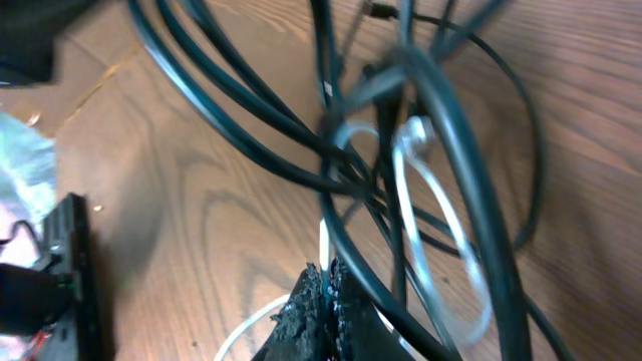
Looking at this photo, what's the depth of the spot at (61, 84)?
It's roughly 0.70 m from the lens.
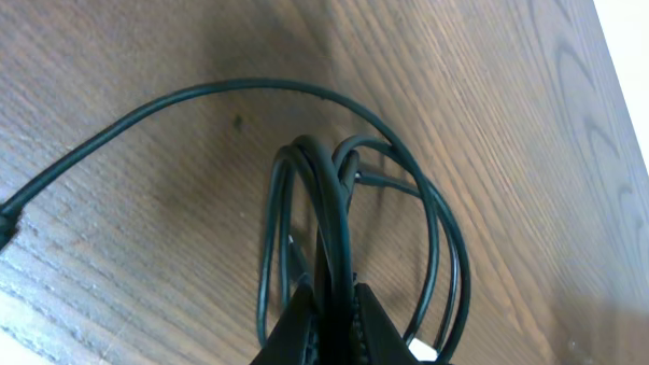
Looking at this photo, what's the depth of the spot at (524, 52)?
It's roughly 0.31 m from the lens.
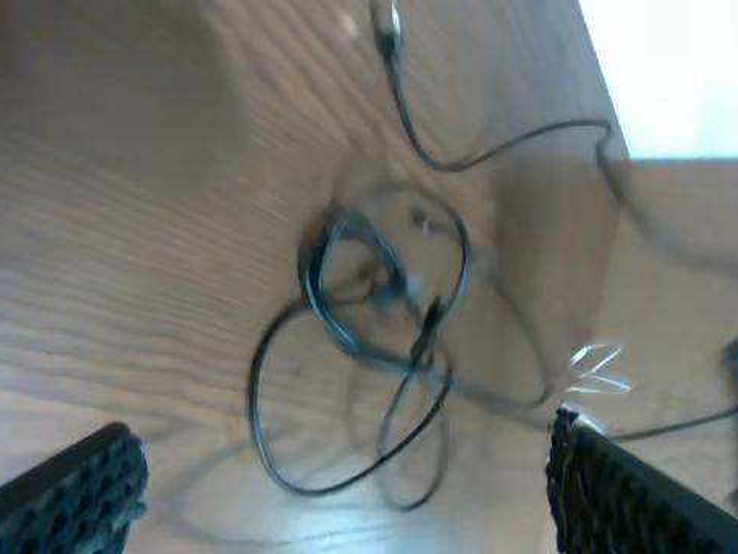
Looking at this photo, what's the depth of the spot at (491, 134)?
It's roughly 0.48 m from the lens.
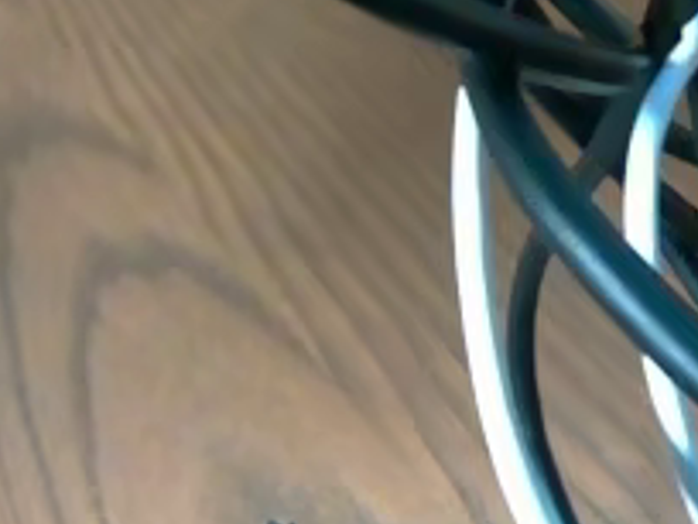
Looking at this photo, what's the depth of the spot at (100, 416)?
It's roughly 0.33 m from the lens.
